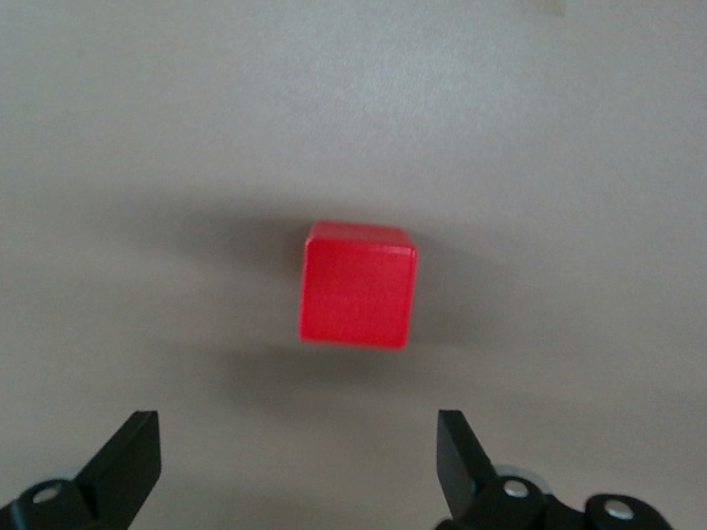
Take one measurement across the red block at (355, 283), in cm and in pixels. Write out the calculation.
Real size ≈ 4.9 cm
Edges: (303, 278), (412, 289)
Apparent size = √((412 − 303)² + (289 − 278)²) = 110 px
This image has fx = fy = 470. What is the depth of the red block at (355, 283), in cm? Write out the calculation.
Depth = focal length × real size / apparent size = 470 × 4.9 / 110 = 20.9 cm
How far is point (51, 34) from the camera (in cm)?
23.9
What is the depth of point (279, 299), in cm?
26.4
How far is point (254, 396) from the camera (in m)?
0.277
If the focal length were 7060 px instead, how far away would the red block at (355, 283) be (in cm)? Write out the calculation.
Depth = focal length × real size / apparent size = 7060 × 4.9 / 110 = 314.5 cm
